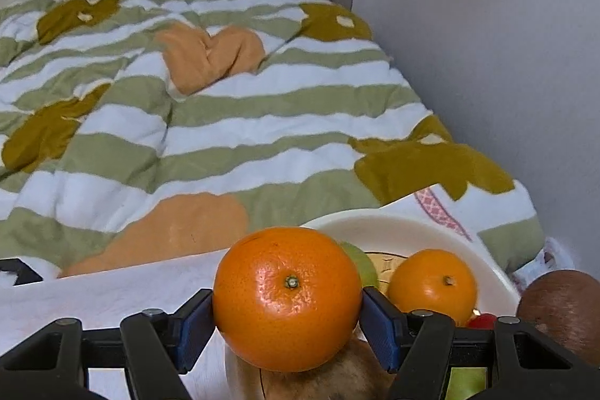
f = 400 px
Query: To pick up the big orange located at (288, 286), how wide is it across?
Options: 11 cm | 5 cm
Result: 5 cm
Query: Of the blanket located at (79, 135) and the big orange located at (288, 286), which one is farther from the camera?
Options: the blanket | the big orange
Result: the blanket
